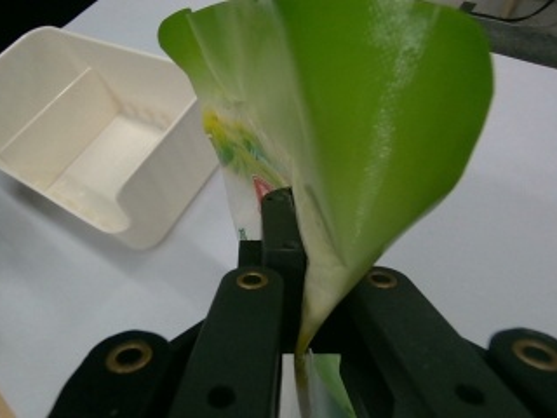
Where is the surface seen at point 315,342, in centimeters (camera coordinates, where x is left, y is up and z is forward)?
(-0.8, -2.9, 8.3)

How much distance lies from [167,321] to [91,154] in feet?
0.719

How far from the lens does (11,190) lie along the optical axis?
1.322 feet

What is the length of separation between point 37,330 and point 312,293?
0.322 m

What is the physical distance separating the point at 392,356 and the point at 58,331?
1.076ft

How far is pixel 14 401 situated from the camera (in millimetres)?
284

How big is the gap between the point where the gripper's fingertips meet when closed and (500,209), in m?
0.237

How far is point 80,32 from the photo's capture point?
0.553 metres

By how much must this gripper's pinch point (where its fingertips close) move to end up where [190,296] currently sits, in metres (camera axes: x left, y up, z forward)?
(0.077, -0.063, 0.187)

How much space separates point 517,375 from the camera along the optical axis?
0.054m

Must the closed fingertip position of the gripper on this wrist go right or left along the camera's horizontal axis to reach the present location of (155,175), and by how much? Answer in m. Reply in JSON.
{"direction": "left", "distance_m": 0.097}

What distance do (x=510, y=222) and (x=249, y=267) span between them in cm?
27.0

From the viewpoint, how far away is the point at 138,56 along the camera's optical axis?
1.086 ft

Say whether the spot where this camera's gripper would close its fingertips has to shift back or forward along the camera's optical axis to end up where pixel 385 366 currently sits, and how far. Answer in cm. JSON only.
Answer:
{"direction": "back", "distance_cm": 5.3}

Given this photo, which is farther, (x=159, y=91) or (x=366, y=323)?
(x=159, y=91)

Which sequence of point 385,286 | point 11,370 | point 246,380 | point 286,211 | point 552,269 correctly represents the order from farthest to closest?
point 11,370, point 552,269, point 286,211, point 385,286, point 246,380

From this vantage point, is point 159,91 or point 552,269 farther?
point 159,91

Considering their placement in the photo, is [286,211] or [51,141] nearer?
[286,211]

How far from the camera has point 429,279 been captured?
27.2cm

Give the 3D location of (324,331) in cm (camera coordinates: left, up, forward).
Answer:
(-1.0, -2.7, 8.3)

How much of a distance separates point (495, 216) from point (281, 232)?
25.5cm

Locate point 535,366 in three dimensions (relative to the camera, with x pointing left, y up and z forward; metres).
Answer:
(-0.037, -0.023, 0.055)

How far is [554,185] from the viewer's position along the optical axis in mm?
288

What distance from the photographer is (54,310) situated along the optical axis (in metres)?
0.318

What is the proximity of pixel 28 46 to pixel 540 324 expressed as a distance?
1.655 ft

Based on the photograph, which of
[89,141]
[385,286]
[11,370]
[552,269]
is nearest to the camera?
[385,286]

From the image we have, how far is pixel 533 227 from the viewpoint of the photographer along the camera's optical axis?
0.904 ft
